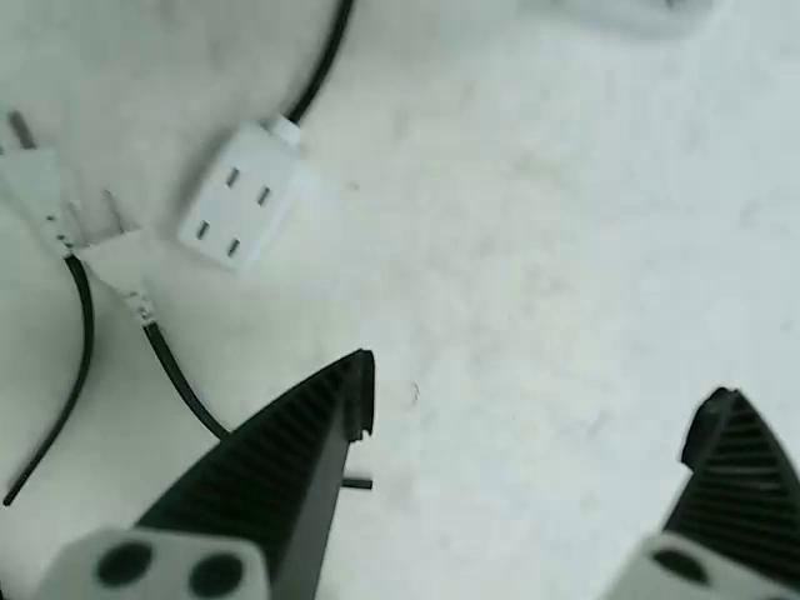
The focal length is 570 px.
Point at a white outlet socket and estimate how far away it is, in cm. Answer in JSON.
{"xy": [244, 193], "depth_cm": 21.9}
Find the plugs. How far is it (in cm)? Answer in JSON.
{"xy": [45, 198], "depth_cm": 22.3}
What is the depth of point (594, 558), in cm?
26.7
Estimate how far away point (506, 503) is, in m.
0.259
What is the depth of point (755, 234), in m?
0.220
